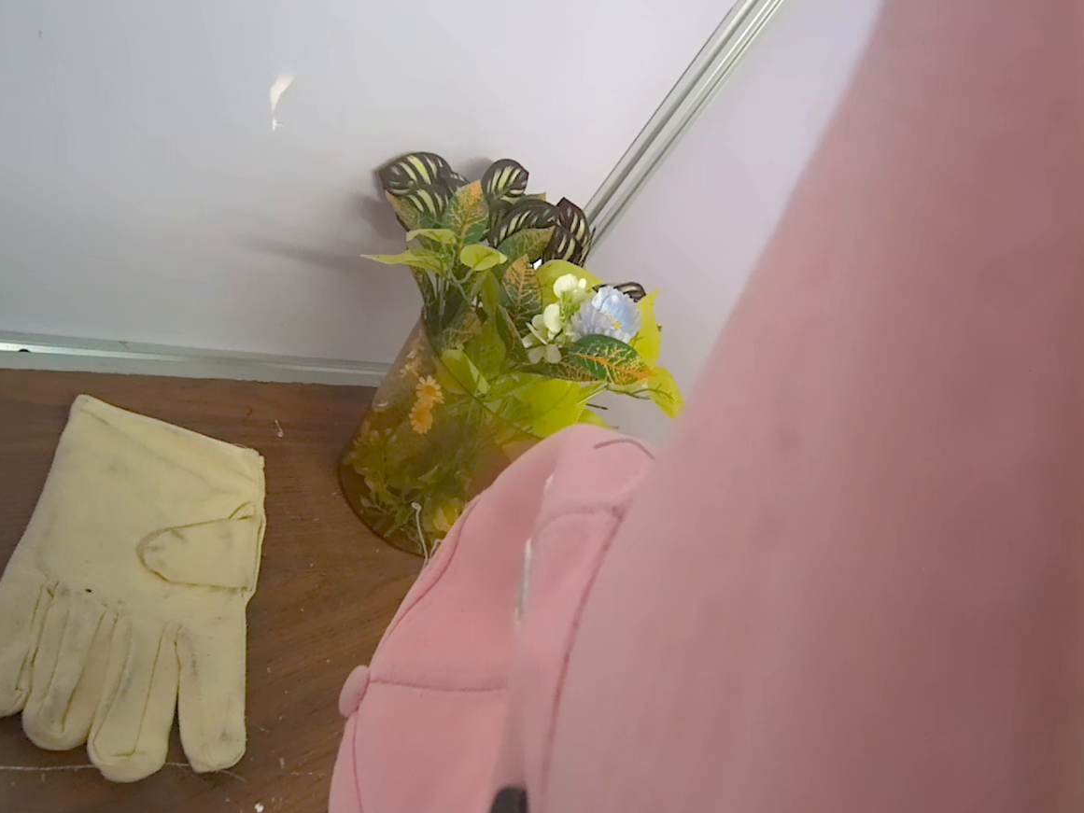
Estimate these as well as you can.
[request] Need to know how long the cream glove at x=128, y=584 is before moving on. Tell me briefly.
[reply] A ruler laid along the cream glove at x=128, y=584 would read about 22.5 cm.
